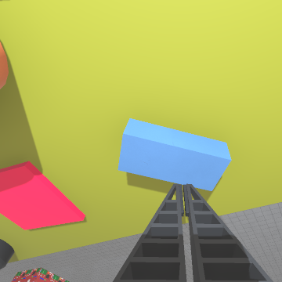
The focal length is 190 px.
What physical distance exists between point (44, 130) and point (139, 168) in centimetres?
8.7

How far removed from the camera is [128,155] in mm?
146

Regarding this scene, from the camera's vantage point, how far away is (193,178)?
0.488 feet

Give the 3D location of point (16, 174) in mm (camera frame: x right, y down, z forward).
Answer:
(-118, 32, 206)

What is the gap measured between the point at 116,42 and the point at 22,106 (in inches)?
3.66

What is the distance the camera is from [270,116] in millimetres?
127

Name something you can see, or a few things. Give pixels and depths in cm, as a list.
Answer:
- block (172, 155): 13.9 cm
- tile (23, 196): 22.9 cm

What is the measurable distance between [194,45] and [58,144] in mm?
138

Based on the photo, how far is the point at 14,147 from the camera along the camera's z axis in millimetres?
194

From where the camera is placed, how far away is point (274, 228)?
1396mm

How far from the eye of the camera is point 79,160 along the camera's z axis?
0.189 m

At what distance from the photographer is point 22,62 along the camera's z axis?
0.141 metres

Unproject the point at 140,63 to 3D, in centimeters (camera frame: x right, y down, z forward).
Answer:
(0.1, -5.0, 12.5)

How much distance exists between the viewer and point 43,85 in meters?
0.148
